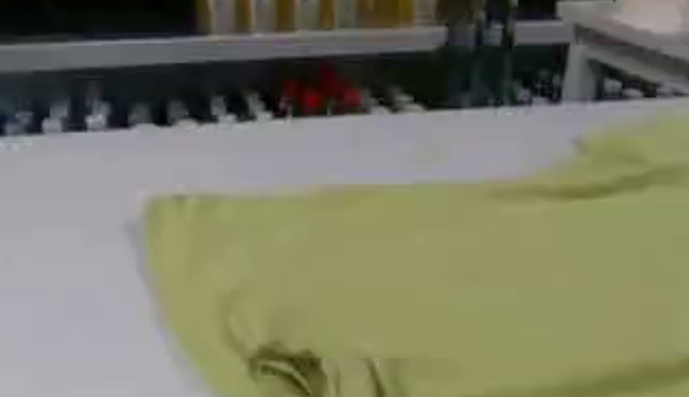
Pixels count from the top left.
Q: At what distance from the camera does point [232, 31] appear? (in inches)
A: 49.5 inches
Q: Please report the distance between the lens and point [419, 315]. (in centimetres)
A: 29.1 centimetres
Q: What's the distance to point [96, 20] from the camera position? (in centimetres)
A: 119.3 centimetres
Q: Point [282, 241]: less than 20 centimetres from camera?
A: nope
